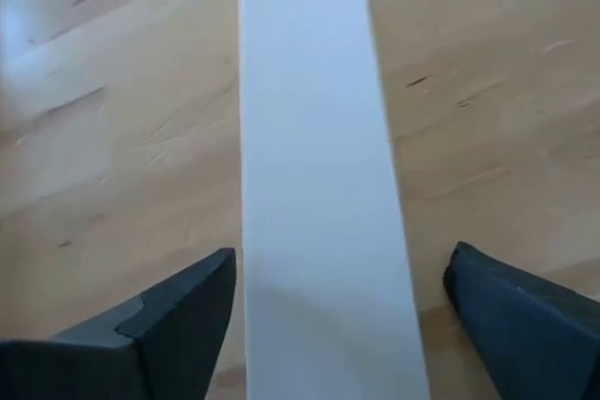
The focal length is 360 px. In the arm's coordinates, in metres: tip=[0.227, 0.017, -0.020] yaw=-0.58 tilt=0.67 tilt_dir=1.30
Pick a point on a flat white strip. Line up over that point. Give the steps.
Flat white strip: at (322, 200)
Spot straight below the gripper: (341, 265)
Offset right in the image: about -0.003 m
Offset up in the image: about 0.017 m
Image right, in the arm's axes = (cos(yaw), sin(yaw)) = (cos(-0.58), sin(-0.58)) = (0.836, -0.548)
Image up, in the arm's axes = (-sin(yaw), cos(yaw)) = (0.548, 0.836)
Move = offset right * image right + offset up * image up = -0.003 * (0.836, -0.548) + 0.017 * (0.548, 0.836) = (0.007, 0.016) m
New position = tip + move = (0.227, 0.017) + (0.007, 0.016) = (0.234, 0.033) m
Distance to move = sqrt(0.007^2 + 0.016^2) = 0.017 m
Lined up to begin with (within 0.02 m)? 0.017 < 0.02, so yes
